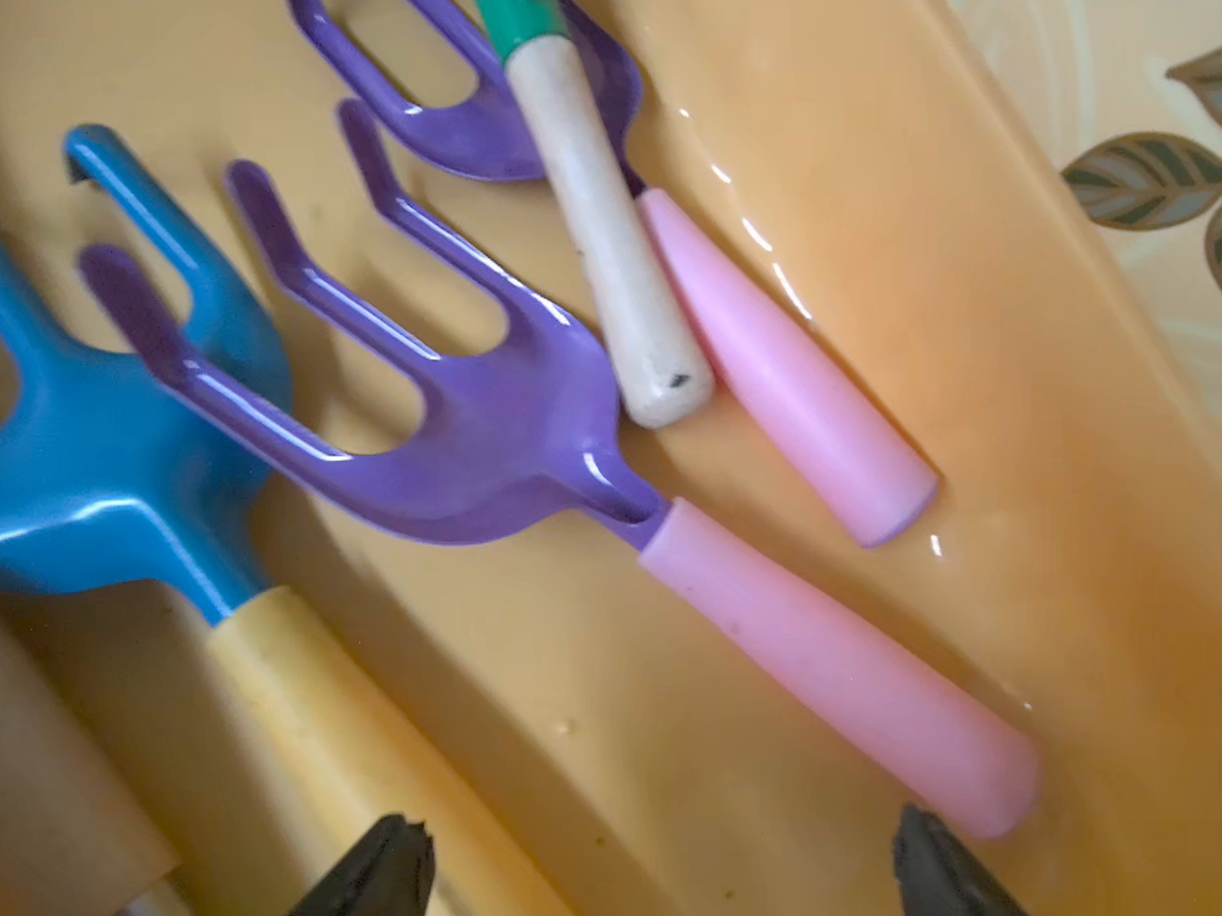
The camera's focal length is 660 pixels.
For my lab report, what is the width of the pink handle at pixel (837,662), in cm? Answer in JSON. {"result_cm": 2.3}
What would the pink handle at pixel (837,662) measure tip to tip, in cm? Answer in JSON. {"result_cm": 10.2}
